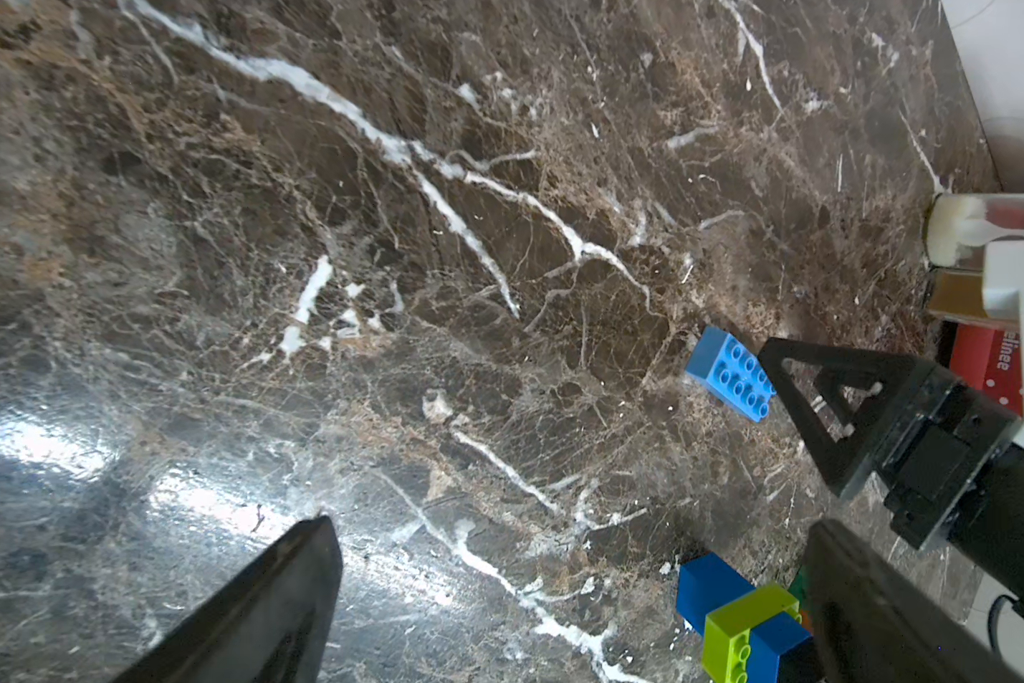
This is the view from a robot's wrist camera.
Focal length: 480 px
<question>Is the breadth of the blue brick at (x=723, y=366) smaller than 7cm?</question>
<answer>yes</answer>
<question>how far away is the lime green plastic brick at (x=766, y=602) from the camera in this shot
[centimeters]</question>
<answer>Estimated at 30.0cm.</answer>
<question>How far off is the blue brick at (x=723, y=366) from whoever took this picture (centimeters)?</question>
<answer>The camera is 30.0cm from the blue brick at (x=723, y=366).</answer>
